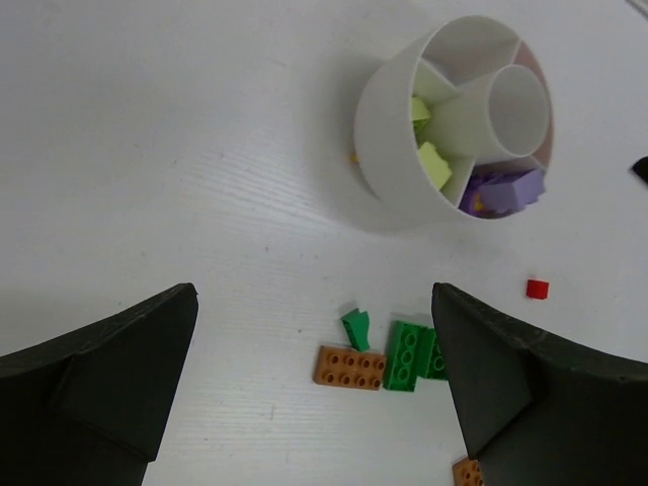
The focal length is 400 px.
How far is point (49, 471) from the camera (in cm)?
7.6
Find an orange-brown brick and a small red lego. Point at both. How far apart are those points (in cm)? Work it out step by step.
Orange-brown brick: pixel (347, 369), depth ≈ 34.0 cm
Small red lego: pixel (537, 288), depth ≈ 44.2 cm
Offset in the image plane ≈ 22.6 cm
Depth offset = 44.2 - 34.0 = 10.2 cm
Distance = sqrt(offset in the image plane^2 + depth offset^2) = sqrt(22.6^2 + 10.2^2) = 24.8 cm
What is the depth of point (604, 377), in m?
0.057
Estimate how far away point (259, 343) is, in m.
0.314
